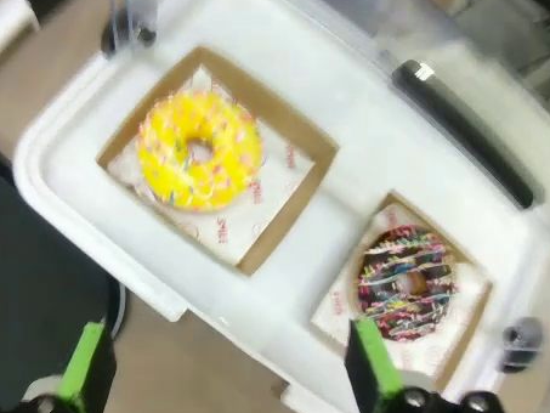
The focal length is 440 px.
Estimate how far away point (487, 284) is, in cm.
33.6
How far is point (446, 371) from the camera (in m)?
0.32
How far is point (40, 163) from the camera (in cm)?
32.3
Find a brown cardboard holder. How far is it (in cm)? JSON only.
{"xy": [298, 130], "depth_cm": 34.6}
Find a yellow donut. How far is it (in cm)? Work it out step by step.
Position in the image: (192, 116)
Endpoints: (139, 150), (260, 150)
Apparent size = 260 − 139 = 121 px
Real size ≈ 9.0 cm
Distance from the camera = focal length × real size ÷ apparent size = 440 × 9.0 ÷ 121 = 32.7 cm
